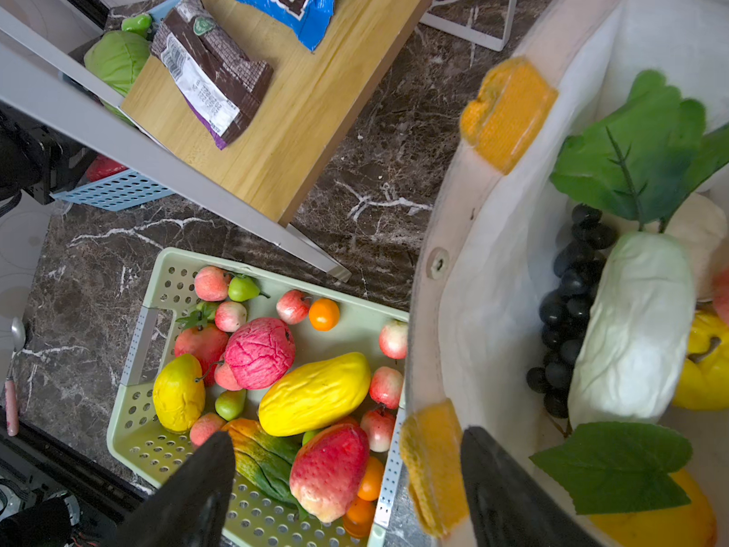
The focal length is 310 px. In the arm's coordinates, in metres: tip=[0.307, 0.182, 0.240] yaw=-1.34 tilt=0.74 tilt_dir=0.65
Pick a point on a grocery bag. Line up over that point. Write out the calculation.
Grocery bag: pixel (479, 284)
Spot straight below the gripper: (424, 369)
Gap right in the picture: about 0.048 m
Gap up in the picture: about 0.057 m
Picture right, in the arm's axes = (cos(yaw), sin(yaw)) = (cos(-1.34), sin(-1.34)) = (0.229, -0.973)
Picture up, in the arm's axes = (-sin(yaw), cos(yaw)) = (0.973, 0.229)
Move = gap right * picture right + gap up * picture up = 0.048 * (0.229, -0.973) + 0.057 * (0.973, 0.229) = (0.066, -0.034) m
New position = tip + move = (0.307, 0.182) + (0.066, -0.034) = (0.373, 0.148) m
Distance to move = sqrt(0.066^2 + (-0.034)^2) = 0.074 m
Already lined up (within 0.02 m)? 0.074 >= 0.02, so no
